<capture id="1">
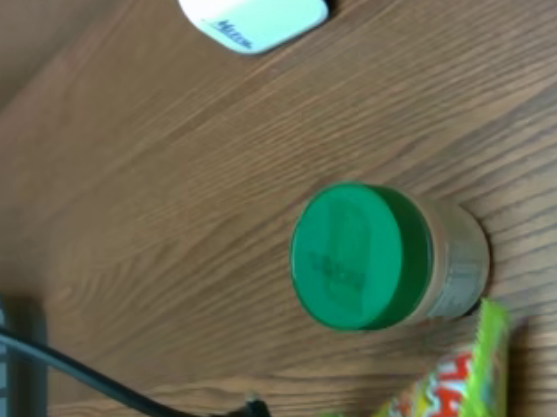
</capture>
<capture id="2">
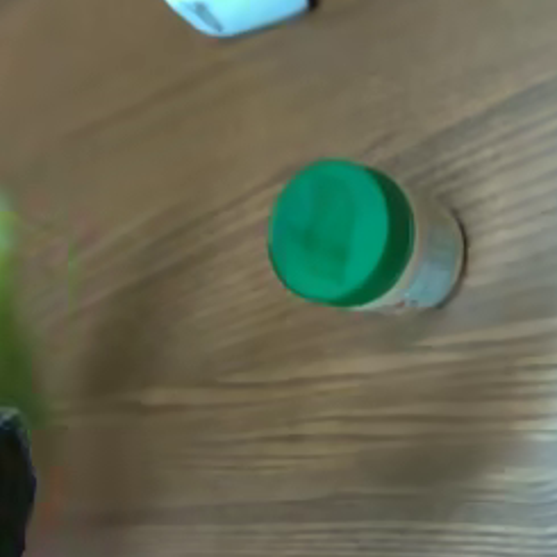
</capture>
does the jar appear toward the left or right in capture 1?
right
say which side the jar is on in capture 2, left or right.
right
